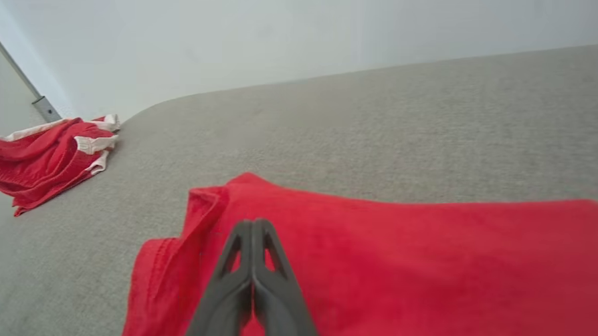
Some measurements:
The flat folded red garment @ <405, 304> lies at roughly 11.6 cm from the camera.
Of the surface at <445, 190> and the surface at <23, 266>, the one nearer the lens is the surface at <445, 190>.
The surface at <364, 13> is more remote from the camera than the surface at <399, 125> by 24.5 cm.
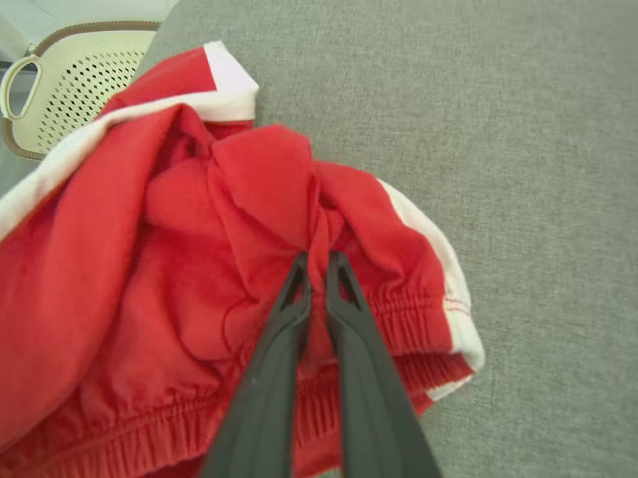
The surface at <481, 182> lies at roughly 14.3 cm from the camera.
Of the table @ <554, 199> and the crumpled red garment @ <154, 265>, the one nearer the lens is the crumpled red garment.
